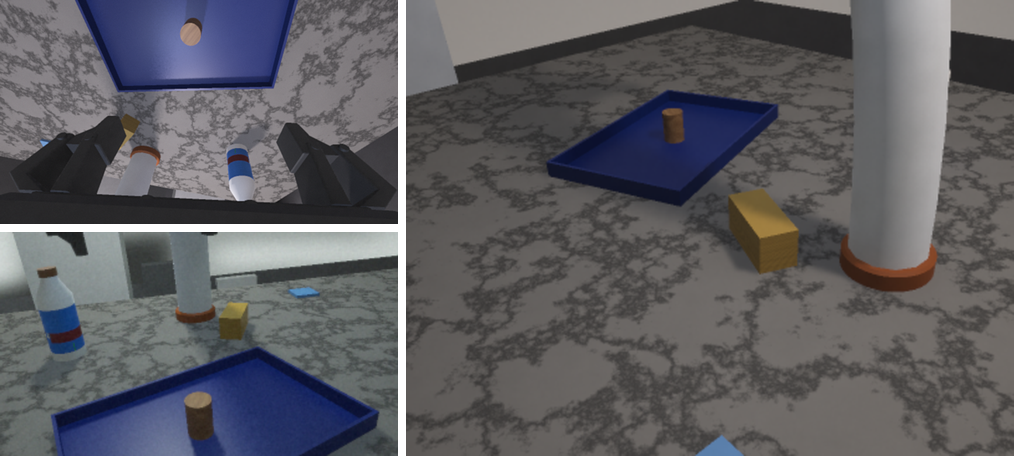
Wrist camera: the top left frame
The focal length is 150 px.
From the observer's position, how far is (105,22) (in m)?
0.254

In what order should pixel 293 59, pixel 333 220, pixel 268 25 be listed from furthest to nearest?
pixel 293 59, pixel 268 25, pixel 333 220

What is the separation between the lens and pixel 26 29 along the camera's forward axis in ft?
0.889

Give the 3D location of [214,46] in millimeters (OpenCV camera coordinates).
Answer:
(27, -113, 267)

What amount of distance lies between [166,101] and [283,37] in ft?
0.818

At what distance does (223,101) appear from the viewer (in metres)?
0.343

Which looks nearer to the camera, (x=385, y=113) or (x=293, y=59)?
(x=293, y=59)

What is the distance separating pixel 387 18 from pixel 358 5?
2.12 inches

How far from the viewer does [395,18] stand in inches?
9.03

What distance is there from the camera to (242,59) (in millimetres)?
278

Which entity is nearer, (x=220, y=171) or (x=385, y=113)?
(x=385, y=113)

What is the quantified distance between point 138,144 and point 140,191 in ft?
0.438

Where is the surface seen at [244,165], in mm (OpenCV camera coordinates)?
(112, 131, 378)

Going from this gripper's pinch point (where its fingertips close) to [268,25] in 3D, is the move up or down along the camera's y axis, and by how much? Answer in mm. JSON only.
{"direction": "up", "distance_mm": 148}

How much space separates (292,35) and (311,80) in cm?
10.4

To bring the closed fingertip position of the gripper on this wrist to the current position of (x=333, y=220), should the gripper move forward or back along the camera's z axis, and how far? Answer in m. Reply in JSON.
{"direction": "back", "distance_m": 0.064}

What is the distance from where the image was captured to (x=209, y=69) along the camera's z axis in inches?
11.53

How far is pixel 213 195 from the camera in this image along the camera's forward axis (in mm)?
652

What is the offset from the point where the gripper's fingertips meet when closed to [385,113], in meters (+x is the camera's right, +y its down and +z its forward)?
(0.405, -0.009, 0.230)

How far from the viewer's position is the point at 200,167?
52.0 centimetres

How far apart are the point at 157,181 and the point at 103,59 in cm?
48.8

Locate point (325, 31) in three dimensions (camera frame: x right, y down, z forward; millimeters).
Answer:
(199, -127, 245)

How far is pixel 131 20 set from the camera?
24.9cm

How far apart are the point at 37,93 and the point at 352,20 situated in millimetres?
626

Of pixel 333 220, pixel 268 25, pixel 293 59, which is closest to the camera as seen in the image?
pixel 333 220

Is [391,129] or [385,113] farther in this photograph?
[391,129]

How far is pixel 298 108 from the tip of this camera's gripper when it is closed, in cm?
32.1
